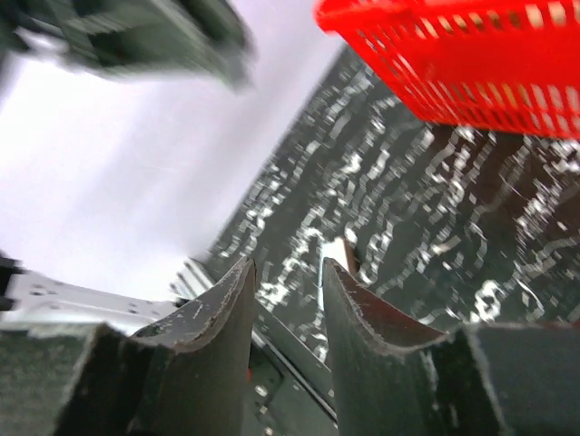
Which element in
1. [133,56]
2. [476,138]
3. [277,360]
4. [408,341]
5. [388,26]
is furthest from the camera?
[277,360]

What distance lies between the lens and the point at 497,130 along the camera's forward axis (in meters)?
0.473

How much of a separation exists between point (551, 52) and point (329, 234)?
1.203 feet

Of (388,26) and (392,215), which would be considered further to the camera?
(392,215)

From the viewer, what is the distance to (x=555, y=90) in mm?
341

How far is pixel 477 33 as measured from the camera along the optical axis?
316mm

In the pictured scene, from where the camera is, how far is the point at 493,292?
0.389 metres

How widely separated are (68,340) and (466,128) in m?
0.564

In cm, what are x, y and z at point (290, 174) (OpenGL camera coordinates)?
(0.2, 8.7, -72.4)

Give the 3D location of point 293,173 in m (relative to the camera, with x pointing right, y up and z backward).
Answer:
(0.008, 0.089, -0.720)

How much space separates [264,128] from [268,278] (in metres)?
0.357

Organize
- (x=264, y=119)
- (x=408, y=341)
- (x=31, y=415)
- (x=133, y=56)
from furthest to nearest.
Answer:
(x=264, y=119)
(x=133, y=56)
(x=408, y=341)
(x=31, y=415)

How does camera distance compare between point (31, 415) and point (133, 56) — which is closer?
point (31, 415)

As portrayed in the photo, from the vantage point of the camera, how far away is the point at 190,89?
697 mm

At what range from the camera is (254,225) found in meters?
0.728

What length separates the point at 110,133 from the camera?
64.9 centimetres

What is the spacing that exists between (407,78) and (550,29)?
0.614ft

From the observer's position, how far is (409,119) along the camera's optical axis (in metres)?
0.584

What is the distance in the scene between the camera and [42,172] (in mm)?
612

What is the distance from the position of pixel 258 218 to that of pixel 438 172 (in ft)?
1.193

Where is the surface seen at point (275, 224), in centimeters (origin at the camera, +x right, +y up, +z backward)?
(-2.8, -1.3, -68.6)

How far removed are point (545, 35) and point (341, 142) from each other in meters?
0.398
